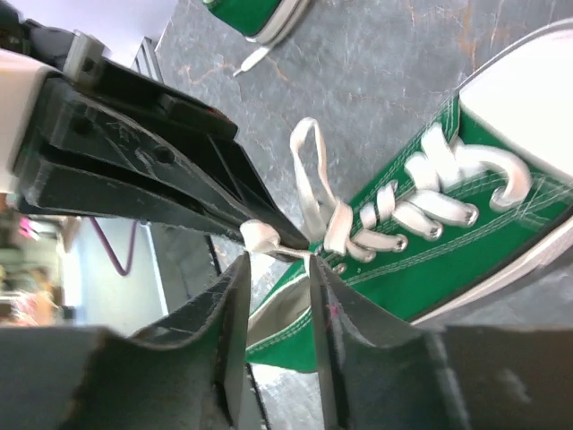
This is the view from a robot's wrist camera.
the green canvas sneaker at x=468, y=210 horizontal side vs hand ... right
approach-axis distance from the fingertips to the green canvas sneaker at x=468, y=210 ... 26 mm
